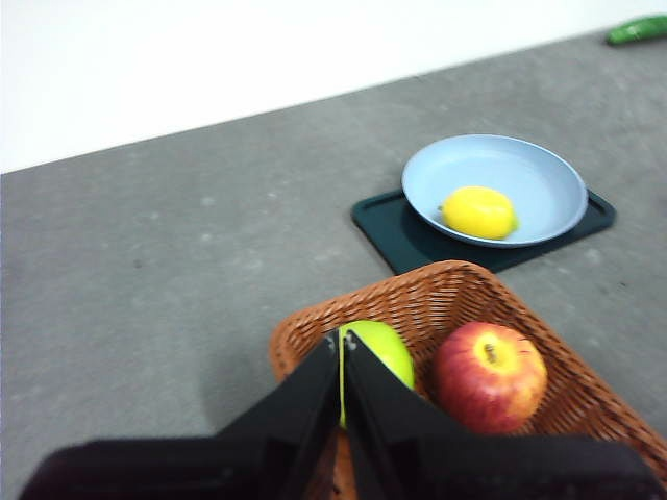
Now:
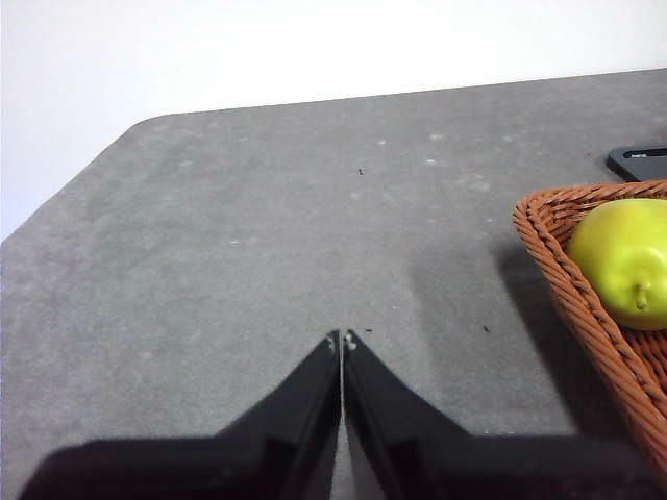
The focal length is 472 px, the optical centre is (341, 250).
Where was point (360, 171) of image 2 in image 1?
[136, 263]
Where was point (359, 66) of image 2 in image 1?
[111, 116]
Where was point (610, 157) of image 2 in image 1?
[353, 213]
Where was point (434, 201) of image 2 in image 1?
[213, 293]
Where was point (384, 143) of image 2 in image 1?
[156, 217]
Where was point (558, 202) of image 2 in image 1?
[305, 324]
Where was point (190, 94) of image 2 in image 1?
out of view
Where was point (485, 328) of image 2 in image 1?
hidden
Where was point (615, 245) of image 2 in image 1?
hidden
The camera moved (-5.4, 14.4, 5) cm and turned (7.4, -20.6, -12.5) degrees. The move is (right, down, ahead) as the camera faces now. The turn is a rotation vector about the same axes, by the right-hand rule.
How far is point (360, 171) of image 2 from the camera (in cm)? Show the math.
In image 1: (136, 263)
Lens distortion: small
Corrected for the turn = (136, 263) rotated by (-7.4, 20.6, 12.5) degrees = (311, 297)
Shift in y = 297 − 171 = 126 px
Pixels from centre = 297 − 250 = 47 px
Depth = (focal length × move down − pixels from centre × move ahead) ÷ shift = (472 × 14.4 − 47 × 5) ÷ 126 = (6796.8 − 235) ÷ 126 = 6561.8 ÷ 126 = 52.1 cm
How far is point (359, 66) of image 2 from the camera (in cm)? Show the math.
In image 1: (111, 116)
Lens distortion: small
Corrected for the turn = (111, 116) rotated by (-7.4, 20.6, 12.5) degrees = (323, 165)
Shift in y = 165 − 66 = 99 px
Pixels from centre = 165 − 250 = -85 px
Depth = (focal length × move down − pixels from centre × move ahead) ÷ shift = (472 × 14.4 − (-85) × 5) ÷ 99 = (6796.8 − (-425)) ÷ 99 = 7221.8 ÷ 99 = 72.9 cm
